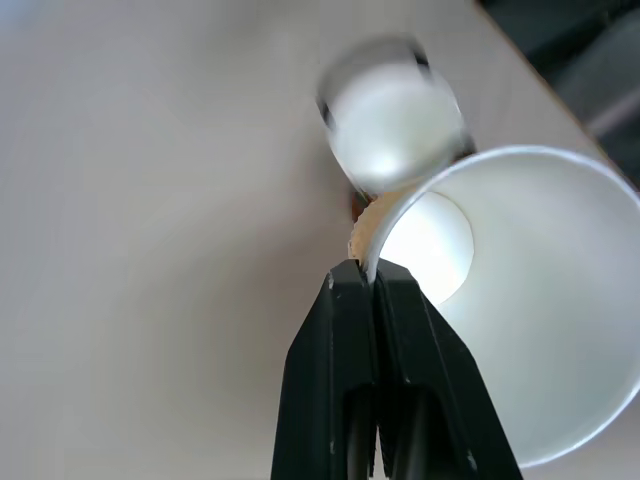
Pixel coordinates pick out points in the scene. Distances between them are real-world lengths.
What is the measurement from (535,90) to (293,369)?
32.6cm

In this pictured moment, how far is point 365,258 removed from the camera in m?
0.09

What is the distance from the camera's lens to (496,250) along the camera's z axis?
0.15m

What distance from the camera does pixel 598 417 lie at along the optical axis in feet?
0.27

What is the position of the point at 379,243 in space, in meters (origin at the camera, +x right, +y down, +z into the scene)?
(0.013, 0.001, 0.085)

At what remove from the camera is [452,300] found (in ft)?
0.53

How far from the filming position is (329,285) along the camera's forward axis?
0.08 meters

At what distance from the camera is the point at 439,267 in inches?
6.30

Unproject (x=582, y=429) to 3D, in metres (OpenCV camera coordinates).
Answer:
(0.057, 0.041, 0.084)

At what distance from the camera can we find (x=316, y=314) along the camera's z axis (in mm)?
71

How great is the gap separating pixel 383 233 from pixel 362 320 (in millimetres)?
25

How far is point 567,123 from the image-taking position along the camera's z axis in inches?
11.47

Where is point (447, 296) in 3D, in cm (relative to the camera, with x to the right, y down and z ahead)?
(5.3, 2.3, 16.4)

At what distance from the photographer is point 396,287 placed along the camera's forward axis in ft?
0.25
